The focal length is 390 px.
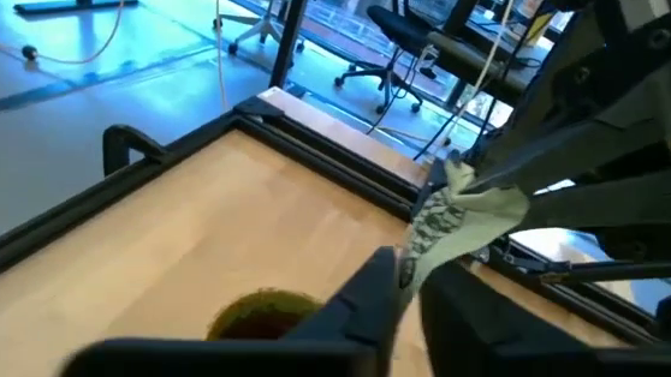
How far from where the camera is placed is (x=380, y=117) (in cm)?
267.0

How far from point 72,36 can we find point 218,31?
0.813 meters

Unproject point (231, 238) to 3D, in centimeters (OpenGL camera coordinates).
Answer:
(-11.7, -5.7, -44.7)

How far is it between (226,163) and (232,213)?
0.094 metres

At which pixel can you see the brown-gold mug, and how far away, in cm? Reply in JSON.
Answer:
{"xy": [259, 316], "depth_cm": 28.4}

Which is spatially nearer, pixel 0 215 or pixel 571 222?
pixel 571 222

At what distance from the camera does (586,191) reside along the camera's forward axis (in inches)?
3.65

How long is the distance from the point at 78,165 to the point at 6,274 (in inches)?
56.16

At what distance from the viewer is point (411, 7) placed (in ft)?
9.396

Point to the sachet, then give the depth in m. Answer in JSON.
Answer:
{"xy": [425, 252], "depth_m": 0.095}

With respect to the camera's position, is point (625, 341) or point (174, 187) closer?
point (174, 187)

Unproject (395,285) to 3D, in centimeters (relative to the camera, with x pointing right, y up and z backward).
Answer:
(1.3, -2.1, -8.4)

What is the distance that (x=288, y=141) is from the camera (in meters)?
0.603

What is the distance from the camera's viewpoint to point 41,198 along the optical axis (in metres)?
1.395

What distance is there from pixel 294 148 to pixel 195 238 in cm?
21.9

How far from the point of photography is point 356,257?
0.488 meters

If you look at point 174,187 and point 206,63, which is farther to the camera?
point 206,63

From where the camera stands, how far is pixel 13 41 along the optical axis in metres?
2.045

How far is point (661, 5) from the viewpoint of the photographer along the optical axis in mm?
116
